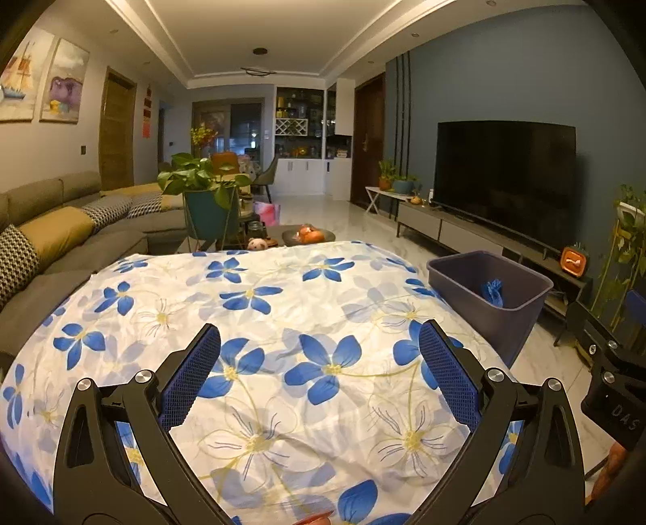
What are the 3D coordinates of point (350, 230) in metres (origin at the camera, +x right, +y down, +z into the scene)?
(0.338, -0.311, 2.808)

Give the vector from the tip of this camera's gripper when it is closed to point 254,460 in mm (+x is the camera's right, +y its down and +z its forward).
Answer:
(-56, 139, 21)

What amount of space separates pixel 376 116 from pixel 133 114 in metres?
3.776

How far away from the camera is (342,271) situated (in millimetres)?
442

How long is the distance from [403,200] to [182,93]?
4799mm

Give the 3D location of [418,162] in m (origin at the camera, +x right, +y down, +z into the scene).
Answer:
(1.179, -1.151, 2.640)

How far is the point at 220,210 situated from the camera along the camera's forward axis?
2.168 ft

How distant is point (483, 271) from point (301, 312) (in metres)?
0.475

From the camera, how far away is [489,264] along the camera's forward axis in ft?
1.682

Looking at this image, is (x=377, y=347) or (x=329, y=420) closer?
(x=329, y=420)

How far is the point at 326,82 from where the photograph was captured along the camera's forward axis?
421.1 centimetres

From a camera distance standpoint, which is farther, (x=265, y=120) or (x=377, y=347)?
(x=265, y=120)

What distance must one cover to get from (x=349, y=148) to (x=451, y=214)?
3.106 m

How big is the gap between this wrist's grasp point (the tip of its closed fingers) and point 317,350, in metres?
0.177

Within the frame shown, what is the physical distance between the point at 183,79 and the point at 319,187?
12.069 ft

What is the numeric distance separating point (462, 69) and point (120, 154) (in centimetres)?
407.6

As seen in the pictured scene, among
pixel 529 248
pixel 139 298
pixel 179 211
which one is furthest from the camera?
pixel 179 211

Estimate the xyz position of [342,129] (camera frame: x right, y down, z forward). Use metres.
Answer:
(0.409, -2.454, 4.249)

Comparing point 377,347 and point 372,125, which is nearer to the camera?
point 377,347

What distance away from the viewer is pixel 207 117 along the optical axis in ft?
13.584

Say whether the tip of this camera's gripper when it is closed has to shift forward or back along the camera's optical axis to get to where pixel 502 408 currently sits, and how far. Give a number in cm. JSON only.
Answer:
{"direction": "back", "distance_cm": 8.3}

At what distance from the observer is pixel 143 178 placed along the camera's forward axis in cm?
299.6

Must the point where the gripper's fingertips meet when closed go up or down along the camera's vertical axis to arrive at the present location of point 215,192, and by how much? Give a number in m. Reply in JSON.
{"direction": "up", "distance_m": 0.204}

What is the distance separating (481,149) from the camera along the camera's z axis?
155.5 centimetres

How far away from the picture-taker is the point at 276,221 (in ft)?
7.818

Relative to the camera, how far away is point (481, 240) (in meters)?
1.465

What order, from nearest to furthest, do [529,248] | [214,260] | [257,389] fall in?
[257,389] → [214,260] → [529,248]
